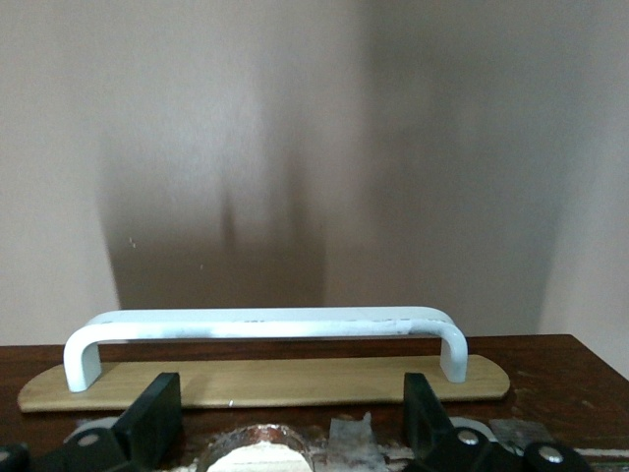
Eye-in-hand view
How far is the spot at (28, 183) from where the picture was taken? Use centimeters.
27.8 cm.
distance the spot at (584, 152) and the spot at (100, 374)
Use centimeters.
34.4 cm.
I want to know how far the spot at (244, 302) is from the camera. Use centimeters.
31.6 cm.
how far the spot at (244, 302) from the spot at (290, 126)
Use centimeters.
14.6 cm.
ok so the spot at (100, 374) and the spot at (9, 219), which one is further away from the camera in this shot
The spot at (9, 219).
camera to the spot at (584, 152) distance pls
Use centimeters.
28.3 cm.
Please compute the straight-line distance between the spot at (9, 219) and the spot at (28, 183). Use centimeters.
3.5 cm.
